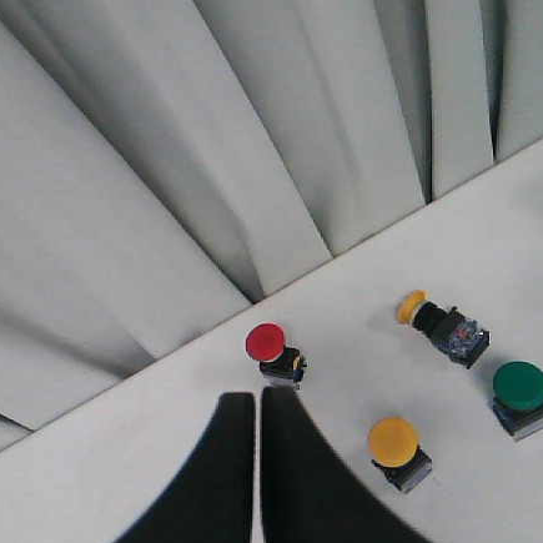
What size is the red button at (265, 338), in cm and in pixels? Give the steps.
Actual size ~ 3.6 cm
Edge pixels: (265, 323), (265, 361)
Size in the image = 361 - 323 = 38 px
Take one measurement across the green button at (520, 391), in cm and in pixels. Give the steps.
Actual size ~ 3.7 cm
Edge pixels: (520, 362), (520, 411)
Size in the image = 411 - 362 = 49 px
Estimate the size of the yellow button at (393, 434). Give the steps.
Actual size ~ 3.8 cm
Edge pixels: (393, 417), (393, 467)
Size in the image = 467 - 417 = 50 px
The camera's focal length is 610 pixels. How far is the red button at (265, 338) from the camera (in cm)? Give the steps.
Depth = focal length * actual size / size in the image = 610 * 3.6 / 38 = 57.8 cm
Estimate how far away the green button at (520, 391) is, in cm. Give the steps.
Depth = focal length * actual size / size in the image = 610 * 3.7 / 49 = 46.1 cm
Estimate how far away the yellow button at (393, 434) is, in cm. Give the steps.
Depth = focal length * actual size / size in the image = 610 * 3.8 / 50 = 46.4 cm
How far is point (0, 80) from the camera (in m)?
0.391
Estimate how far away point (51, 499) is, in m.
0.658
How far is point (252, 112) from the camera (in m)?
0.490
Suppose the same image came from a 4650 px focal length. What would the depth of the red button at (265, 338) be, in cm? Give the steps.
Depth = focal length * actual size / size in the image = 4650 * 3.6 / 38 = 440.5 cm
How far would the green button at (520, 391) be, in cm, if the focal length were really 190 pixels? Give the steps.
Depth = focal length * actual size / size in the image = 190 * 3.7 / 49 = 14.3 cm
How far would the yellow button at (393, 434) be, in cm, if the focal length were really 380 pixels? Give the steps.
Depth = focal length * actual size / size in the image = 380 * 3.8 / 50 = 28.9 cm
